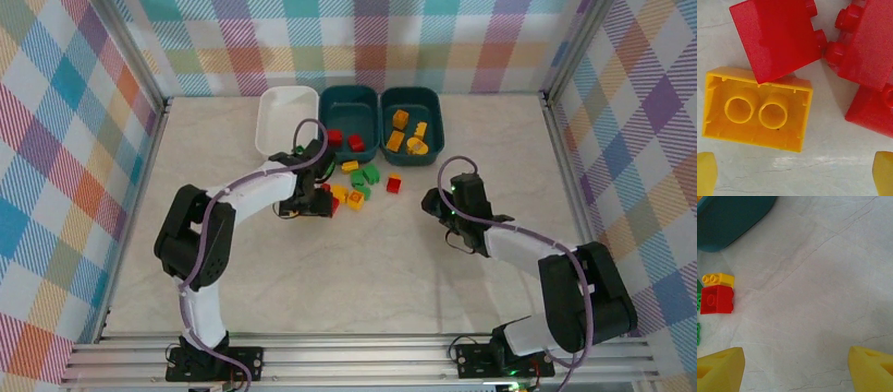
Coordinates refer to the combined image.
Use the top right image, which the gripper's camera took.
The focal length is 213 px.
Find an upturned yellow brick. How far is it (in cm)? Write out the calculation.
Location: (757, 117)
Opposite edges: (705, 99), (808, 116)
Size in pixels = √((808 - 705)² + (116 - 99)²) = 104 px
Actual size ≈ 4.7 cm
Distance from the camera = focal length · actual size / size in pixels = 213 · 4.7 / 104 = 9.6 cm
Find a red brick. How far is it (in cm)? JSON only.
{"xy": [777, 34], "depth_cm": 8.4}
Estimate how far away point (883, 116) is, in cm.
9.9
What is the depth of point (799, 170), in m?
0.127
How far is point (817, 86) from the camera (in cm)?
11.6
